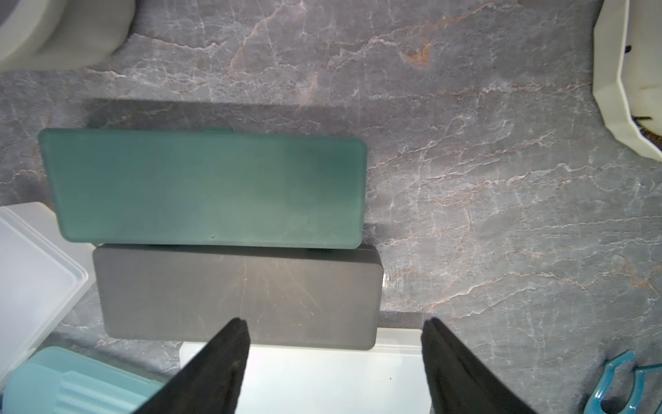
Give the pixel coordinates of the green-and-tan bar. not in the image
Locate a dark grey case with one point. (233, 286)
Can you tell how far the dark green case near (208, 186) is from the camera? 14.0 cm
